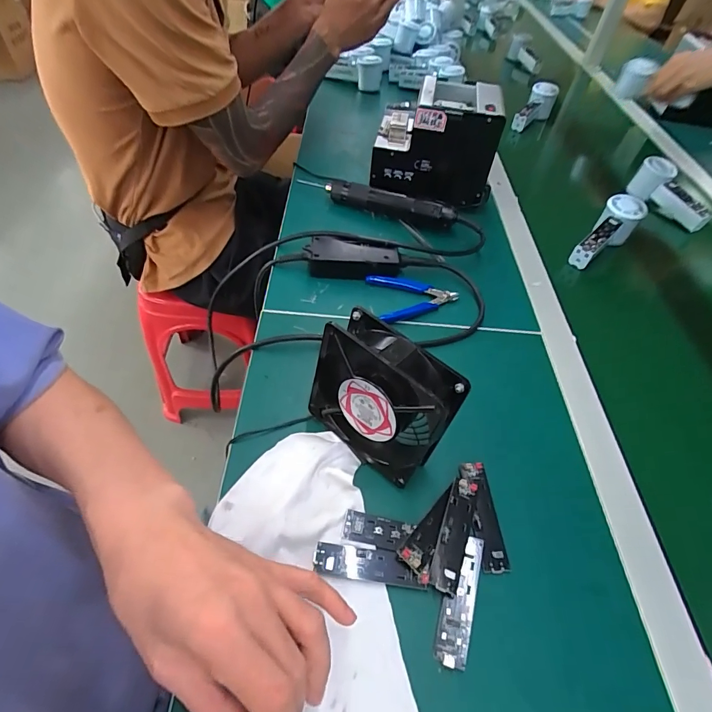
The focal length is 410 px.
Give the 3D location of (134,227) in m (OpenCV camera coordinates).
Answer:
(-0.398, -0.231, 0.735)

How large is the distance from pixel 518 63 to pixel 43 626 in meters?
1.62

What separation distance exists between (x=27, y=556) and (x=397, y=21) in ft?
4.44

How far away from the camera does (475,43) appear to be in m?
1.54

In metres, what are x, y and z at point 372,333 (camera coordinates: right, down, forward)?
(0.014, -0.019, 0.347)

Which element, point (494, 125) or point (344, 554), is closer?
point (344, 554)

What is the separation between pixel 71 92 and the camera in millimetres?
560

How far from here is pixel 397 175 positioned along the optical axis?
65.4 centimetres

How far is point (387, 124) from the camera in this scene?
0.66 meters

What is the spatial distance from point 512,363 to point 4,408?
455mm

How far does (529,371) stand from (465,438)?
123 mm

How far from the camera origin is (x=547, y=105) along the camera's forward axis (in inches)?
37.77

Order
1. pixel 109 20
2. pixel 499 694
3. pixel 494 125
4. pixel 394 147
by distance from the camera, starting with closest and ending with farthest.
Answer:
pixel 499 694 → pixel 109 20 → pixel 494 125 → pixel 394 147

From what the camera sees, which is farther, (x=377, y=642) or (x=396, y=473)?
(x=396, y=473)

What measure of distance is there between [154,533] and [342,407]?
0.17m

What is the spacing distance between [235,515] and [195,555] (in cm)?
11.5

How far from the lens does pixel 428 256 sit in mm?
553

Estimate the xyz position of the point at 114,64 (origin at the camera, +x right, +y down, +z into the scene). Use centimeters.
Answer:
(-29.2, -35.3, 49.5)

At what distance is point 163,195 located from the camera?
694 millimetres

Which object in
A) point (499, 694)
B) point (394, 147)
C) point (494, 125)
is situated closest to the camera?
point (499, 694)

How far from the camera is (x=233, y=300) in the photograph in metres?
0.84

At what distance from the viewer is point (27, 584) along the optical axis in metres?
0.28

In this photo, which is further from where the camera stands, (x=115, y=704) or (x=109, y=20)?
(x=109, y=20)
